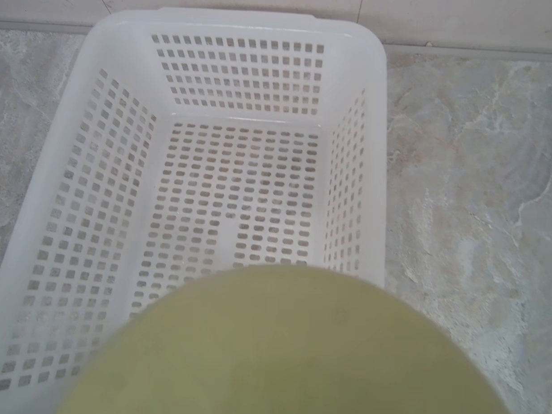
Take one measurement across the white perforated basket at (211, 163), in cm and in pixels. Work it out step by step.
Physical size: about 27.3 cm
Edges: (14, 227), (384, 236)
Size in the image = sqrt((384 - 14)^2 + (236 - 227)^2) = 370 px
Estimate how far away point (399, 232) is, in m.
0.32
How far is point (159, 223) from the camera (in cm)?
33.3
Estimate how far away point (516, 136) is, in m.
0.34
